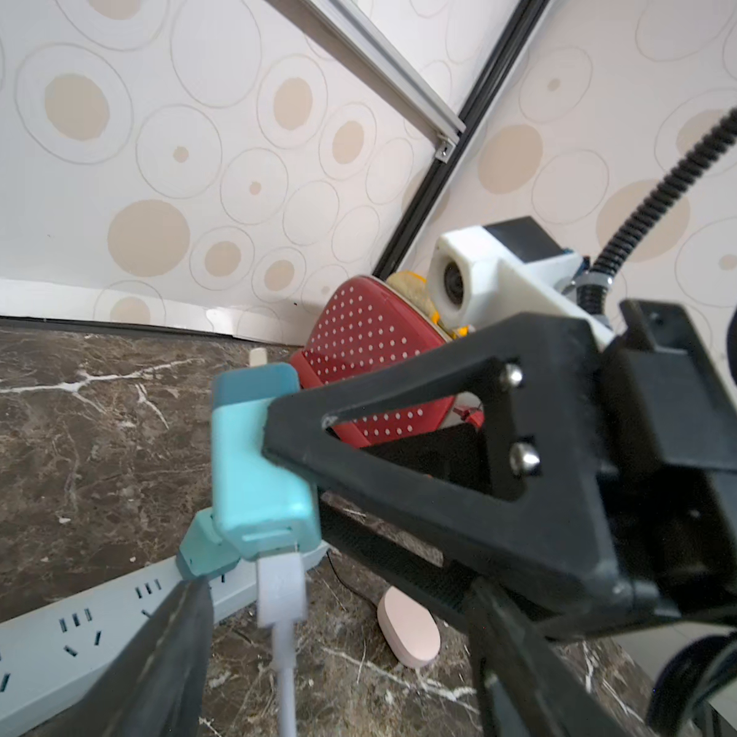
sideways + vertical offset from gripper axis to the pale pink oval case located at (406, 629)
Answer in centimetres.
6.1 centimeters to the right, 25.3 centimeters down
From the tips of the fingers, how far forward along the approach axis is the pale pink oval case in centimetres?
15.5 centimeters
